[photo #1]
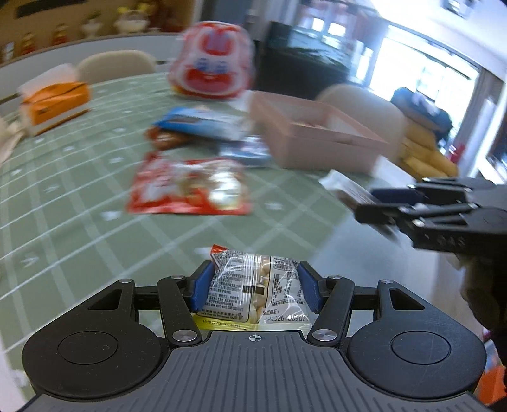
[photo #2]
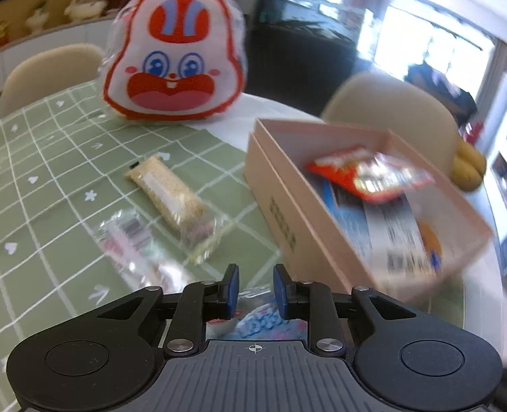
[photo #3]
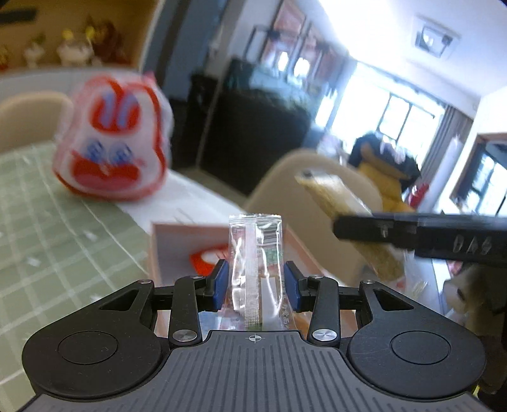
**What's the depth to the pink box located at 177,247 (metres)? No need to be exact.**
0.28 m.

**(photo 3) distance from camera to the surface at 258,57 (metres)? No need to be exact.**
2.20 m.

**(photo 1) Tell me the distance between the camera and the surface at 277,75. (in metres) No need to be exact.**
2.11 m.

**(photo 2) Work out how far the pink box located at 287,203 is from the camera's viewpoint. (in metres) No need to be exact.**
0.18 m.

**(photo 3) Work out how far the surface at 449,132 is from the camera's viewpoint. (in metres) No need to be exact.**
3.07 m.

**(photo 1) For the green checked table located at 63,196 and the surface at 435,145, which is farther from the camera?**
The surface at 435,145.

